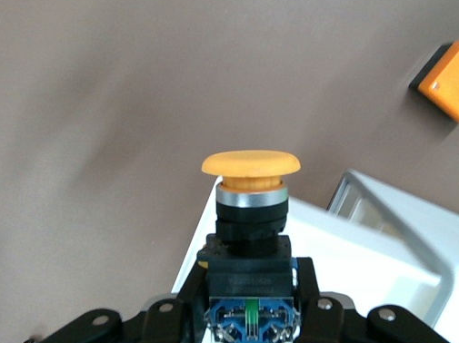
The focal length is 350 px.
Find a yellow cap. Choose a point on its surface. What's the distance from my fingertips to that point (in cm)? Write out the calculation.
Where the fingertips would meet: pixel (253, 275), depth ≈ 16.4 cm
Yellow cap: pixel (247, 171), depth ≈ 13.4 cm
Ahead = object depth - fingertip depth = 13.4 - 16.4 = -3.0 cm
Right of the fingertips ≈ 0.0 cm
Down from the fingertips ≈ -5.1 cm
Distance = √(ahead² + right² + down²) = √((-3.0)² + 0.0² + (-5.1)²) = 5.9 cm
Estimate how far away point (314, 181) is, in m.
0.495
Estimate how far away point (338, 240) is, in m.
0.220
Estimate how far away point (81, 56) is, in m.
0.452
